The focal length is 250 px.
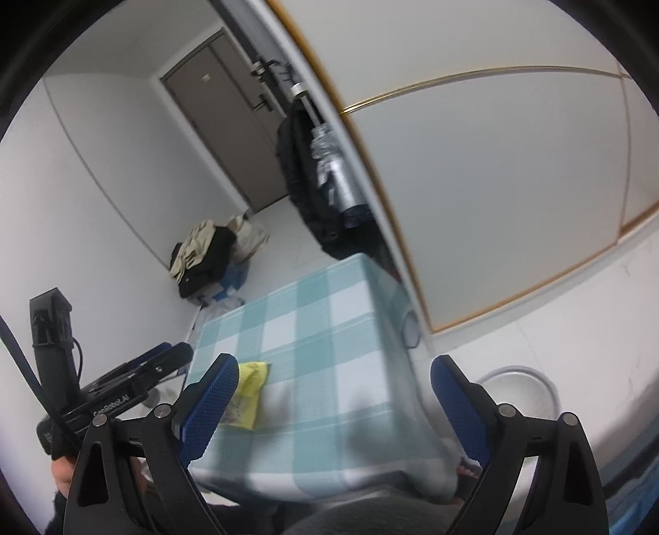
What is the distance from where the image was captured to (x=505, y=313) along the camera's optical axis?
610mm

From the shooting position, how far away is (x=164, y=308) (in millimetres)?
1250

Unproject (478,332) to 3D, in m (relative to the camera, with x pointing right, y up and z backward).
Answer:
(0.419, -0.138, -0.654)

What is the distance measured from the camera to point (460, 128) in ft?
0.987

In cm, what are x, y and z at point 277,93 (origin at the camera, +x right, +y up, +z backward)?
(-23.3, 76.2, -77.8)

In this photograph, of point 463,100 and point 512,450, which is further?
point 463,100

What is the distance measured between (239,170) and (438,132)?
8.365ft

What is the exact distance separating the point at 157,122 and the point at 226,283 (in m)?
1.727

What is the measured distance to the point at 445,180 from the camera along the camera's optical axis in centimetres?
36.3

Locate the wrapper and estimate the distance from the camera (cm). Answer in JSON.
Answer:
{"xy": [246, 395], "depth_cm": 35.2}

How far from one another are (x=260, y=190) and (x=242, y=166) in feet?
1.111

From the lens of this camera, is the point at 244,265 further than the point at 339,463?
Yes

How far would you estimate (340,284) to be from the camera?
454 mm

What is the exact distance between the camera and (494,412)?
0.220 ft

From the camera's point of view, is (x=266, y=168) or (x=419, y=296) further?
(x=266, y=168)

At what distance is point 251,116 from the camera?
197.1cm

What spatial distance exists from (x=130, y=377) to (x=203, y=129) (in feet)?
9.125

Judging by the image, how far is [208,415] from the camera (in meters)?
0.081
